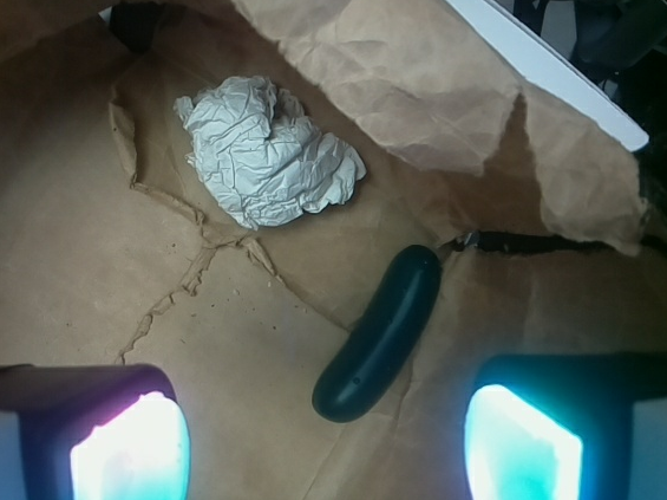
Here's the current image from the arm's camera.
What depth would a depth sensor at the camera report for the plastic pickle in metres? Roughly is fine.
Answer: Somewhere near 0.14 metres.
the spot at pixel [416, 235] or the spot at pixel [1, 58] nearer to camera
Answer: The spot at pixel [1, 58] is closest.
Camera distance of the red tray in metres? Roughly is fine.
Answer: I can't find the red tray in this picture.
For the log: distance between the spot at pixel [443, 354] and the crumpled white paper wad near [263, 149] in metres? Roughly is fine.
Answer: Roughly 0.11 metres in a straight line.
